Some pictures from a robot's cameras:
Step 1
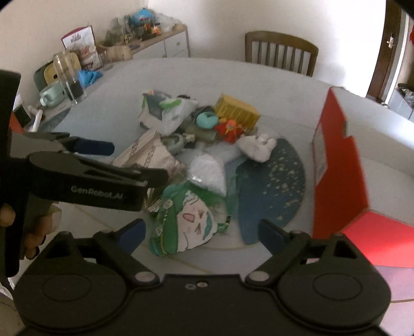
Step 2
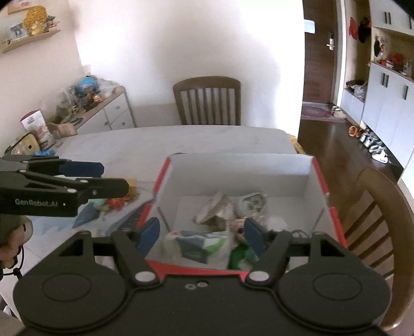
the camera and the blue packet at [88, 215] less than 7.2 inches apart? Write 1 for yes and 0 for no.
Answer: 0
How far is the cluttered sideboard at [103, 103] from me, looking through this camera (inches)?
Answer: Roughly 43.0 inches
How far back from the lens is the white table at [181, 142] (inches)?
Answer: Roughly 23.9 inches
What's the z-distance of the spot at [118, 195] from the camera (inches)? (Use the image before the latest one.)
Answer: Roughly 4.7 inches
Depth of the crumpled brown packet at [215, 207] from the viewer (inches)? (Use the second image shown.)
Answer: Roughly 14.0 inches
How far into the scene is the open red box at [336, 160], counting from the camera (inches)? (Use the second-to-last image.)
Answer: Roughly 6.9 inches
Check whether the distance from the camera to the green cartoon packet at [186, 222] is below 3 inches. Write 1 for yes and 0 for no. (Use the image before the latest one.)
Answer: 0
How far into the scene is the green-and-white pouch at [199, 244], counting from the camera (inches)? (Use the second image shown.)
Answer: Roughly 10.3 inches
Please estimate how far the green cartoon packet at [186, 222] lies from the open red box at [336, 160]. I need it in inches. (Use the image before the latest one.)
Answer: Roughly 6.9 inches
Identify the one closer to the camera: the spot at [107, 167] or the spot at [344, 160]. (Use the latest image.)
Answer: The spot at [107, 167]
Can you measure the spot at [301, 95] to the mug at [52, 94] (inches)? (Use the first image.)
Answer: Roughly 29.7 inches
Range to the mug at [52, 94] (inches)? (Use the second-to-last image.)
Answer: Roughly 17.9 inches
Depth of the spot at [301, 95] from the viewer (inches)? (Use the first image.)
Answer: Roughly 15.7 inches
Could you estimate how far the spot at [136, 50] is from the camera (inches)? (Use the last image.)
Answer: Roughly 41.7 inches
